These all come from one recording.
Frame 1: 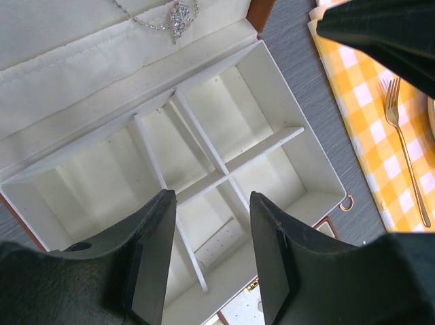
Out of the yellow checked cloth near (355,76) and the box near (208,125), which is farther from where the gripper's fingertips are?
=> the yellow checked cloth
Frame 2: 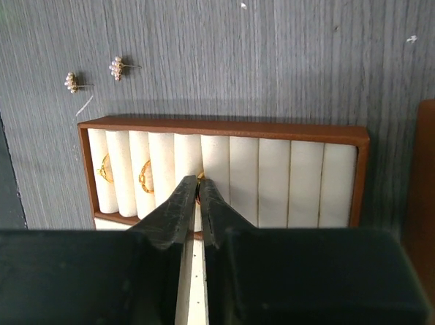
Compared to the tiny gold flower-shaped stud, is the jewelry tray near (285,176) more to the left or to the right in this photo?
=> right
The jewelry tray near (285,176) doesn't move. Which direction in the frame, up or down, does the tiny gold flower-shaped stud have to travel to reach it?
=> down
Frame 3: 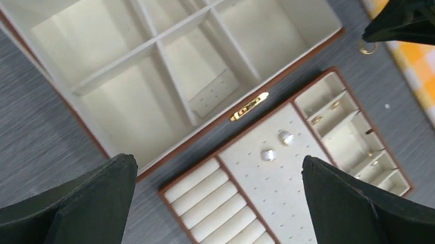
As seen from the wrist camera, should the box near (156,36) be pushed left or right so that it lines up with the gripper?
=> right
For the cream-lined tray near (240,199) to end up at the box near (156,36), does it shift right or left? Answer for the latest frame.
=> left
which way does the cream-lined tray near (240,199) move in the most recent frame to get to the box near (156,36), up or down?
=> up
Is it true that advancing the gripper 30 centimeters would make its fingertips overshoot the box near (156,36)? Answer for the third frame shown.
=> yep
